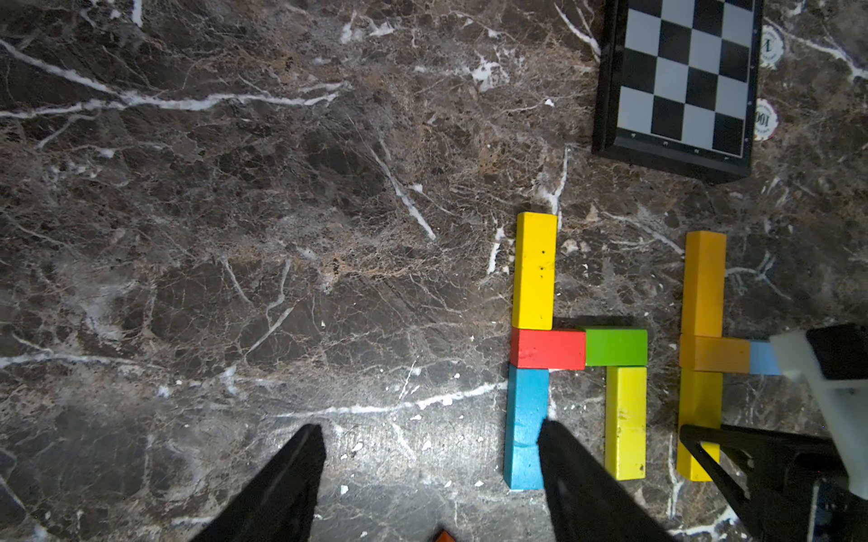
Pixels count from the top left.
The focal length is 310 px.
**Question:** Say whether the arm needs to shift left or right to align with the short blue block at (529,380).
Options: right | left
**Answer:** right

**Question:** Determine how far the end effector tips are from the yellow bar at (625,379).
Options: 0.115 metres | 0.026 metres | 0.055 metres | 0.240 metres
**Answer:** 0.240 metres

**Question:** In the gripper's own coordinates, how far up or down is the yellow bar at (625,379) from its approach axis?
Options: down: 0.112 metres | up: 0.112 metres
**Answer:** down: 0.112 metres

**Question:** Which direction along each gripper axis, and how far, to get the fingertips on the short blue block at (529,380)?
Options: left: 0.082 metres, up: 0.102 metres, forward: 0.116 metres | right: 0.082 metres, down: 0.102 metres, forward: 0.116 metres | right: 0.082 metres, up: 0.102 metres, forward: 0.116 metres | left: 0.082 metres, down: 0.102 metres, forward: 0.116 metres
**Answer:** right: 0.082 metres, down: 0.102 metres, forward: 0.116 metres

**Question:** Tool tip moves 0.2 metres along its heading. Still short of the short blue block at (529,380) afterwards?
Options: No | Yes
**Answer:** No

